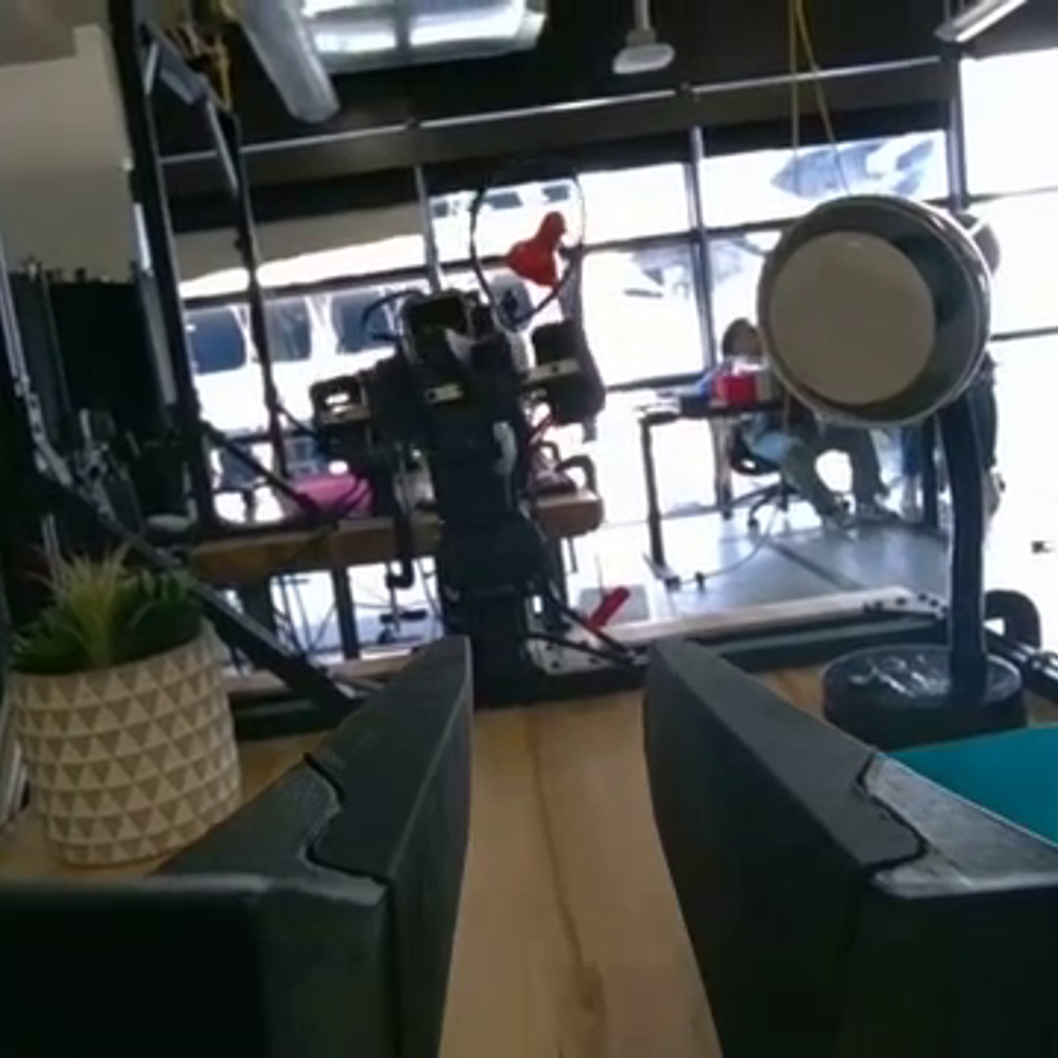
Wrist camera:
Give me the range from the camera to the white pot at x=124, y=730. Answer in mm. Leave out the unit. 573
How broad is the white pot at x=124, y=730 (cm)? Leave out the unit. 12.0
